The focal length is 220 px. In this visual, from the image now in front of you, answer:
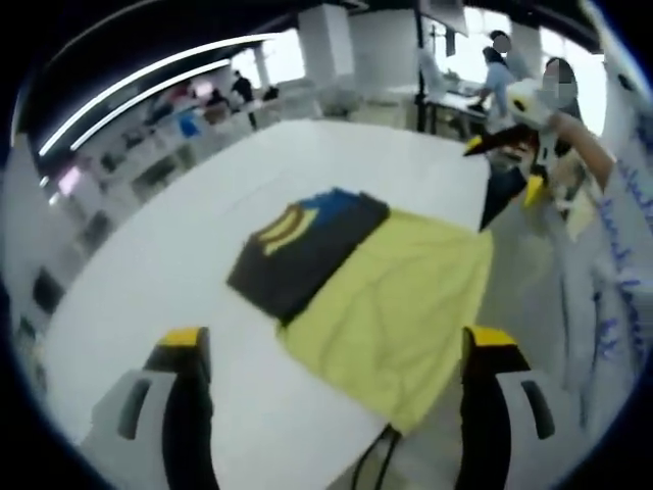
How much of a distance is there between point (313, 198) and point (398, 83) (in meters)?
4.486

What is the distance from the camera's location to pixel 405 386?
0.211m

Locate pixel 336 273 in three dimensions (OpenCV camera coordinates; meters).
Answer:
(0.004, 0.054, 0.356)

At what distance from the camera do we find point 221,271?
0.390 metres

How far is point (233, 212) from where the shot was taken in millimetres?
531

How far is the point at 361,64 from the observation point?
3.477 meters

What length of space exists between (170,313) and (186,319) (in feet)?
0.164

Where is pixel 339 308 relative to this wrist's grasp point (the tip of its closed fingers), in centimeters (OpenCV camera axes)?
(1.0, 5.0, 18.3)

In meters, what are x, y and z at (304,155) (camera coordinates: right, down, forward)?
(-0.104, -0.298, 0.721)

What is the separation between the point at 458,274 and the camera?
31.5 cm

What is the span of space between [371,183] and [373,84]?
453.3 centimetres

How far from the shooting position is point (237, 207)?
0.543 m

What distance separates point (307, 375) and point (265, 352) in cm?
7.0

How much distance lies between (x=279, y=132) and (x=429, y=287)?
1045 mm

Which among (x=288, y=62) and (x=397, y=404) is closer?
(x=397, y=404)

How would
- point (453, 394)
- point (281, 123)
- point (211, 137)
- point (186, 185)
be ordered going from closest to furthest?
point (453, 394)
point (186, 185)
point (281, 123)
point (211, 137)

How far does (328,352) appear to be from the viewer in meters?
0.261

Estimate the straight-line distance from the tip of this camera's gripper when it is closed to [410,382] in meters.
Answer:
0.181

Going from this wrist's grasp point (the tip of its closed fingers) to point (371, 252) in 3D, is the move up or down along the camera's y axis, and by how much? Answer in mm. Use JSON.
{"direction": "up", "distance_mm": 29}

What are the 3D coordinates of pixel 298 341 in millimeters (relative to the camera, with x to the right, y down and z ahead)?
(-49, 140, 276)

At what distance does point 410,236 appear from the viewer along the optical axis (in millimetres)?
391

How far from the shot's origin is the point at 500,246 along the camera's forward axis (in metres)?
0.311

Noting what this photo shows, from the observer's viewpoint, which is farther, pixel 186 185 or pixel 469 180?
pixel 186 185

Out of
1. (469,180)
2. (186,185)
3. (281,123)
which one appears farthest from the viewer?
(281,123)

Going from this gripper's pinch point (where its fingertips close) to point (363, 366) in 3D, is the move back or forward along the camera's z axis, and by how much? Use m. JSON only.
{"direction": "forward", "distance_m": 0.115}

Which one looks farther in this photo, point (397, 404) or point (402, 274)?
point (402, 274)

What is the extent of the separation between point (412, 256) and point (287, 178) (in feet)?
1.430
